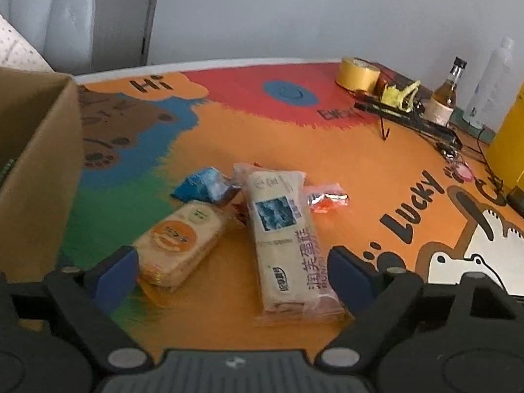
Question: Please work out how wide the long pale packet is.
a) 1 centimeter
b) 2 centimeters
c) 4 centimeters
Answer: c

Question: Please tell me the depth of the long pale packet as seen from the camera.
a) 25 centimeters
b) 12 centimeters
Answer: a

